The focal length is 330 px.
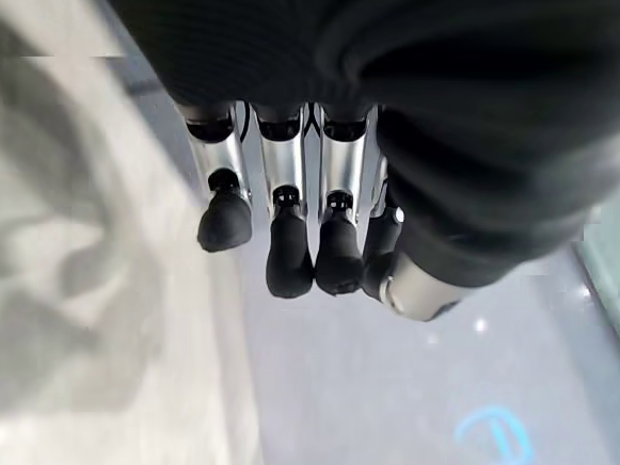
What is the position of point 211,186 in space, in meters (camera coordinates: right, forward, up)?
(-0.039, 0.133, 0.018)

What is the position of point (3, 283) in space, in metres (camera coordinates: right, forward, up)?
(-0.083, 0.091, -0.014)

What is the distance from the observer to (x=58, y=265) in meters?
0.115

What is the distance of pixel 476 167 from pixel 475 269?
0.027 meters

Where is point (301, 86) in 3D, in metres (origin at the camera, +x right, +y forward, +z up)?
(-0.002, 0.072, 0.031)

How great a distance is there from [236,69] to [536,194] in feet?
0.197

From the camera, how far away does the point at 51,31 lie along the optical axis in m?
0.136

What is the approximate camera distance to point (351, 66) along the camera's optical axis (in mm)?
60

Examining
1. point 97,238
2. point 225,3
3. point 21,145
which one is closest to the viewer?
point 225,3

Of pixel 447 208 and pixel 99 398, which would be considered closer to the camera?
pixel 447 208

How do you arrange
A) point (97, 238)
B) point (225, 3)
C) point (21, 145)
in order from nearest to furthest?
point (225, 3) → point (21, 145) → point (97, 238)

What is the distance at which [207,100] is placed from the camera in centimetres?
8.1

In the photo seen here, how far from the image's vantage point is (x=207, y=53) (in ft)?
0.219

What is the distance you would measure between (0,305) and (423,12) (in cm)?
11.7

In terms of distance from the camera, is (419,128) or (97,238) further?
(97,238)

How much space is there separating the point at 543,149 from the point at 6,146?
135mm

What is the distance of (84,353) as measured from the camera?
0.392 ft

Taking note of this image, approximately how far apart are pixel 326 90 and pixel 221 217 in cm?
6.8

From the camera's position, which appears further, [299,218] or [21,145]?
[299,218]

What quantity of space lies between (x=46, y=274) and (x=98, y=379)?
0.147 ft

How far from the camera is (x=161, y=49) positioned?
0.222 ft

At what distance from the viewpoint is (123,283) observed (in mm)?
153

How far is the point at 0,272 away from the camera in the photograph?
91 millimetres
